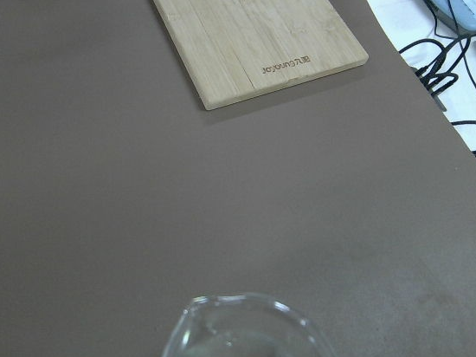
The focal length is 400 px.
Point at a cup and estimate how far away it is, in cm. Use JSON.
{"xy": [292, 345], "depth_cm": 38.1}
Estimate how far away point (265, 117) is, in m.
0.498
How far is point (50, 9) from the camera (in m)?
0.538
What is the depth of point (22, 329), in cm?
36.5
